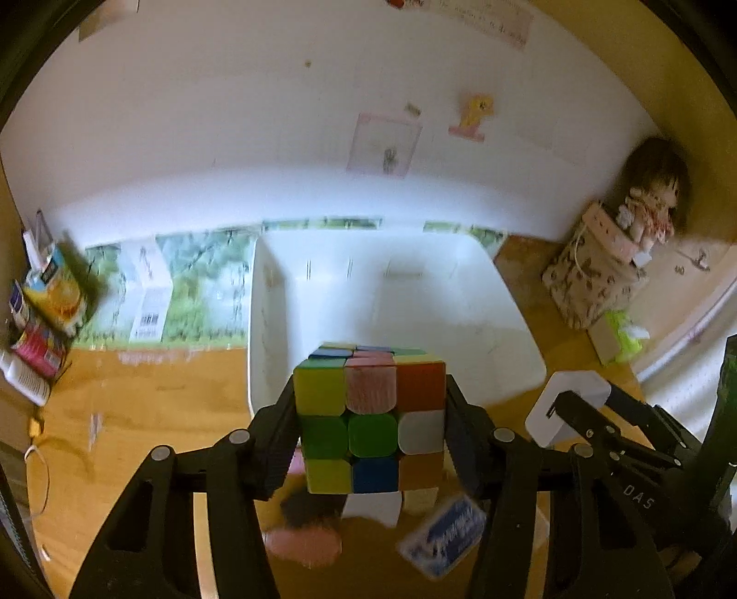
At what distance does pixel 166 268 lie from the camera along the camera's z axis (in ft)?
1.06

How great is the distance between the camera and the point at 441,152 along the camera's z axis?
28.4cm

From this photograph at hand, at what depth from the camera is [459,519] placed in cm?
21.3

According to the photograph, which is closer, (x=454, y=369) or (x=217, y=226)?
(x=217, y=226)

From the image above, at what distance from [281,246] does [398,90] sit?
0.23 m

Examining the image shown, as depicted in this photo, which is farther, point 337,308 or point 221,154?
point 337,308

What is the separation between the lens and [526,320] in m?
0.44

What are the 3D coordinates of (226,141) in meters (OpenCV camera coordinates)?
(-0.143, -0.168, 0.222)

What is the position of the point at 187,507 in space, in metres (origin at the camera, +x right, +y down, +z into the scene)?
(-0.052, 0.057, 0.053)

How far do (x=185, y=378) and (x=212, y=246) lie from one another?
0.17 meters

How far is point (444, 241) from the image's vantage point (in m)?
0.39

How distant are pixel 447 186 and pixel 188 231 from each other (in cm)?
33.1

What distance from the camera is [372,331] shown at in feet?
1.21

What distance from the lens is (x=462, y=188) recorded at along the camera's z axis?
1.080ft

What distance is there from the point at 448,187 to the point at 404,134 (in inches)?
3.79

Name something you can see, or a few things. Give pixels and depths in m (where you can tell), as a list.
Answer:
- charger (587,385): 0.149 m
- white bin (260,323)
- scrambled colour cube (372,431): 0.095 m

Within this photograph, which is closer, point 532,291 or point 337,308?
point 337,308

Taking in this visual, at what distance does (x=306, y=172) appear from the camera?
27.6cm
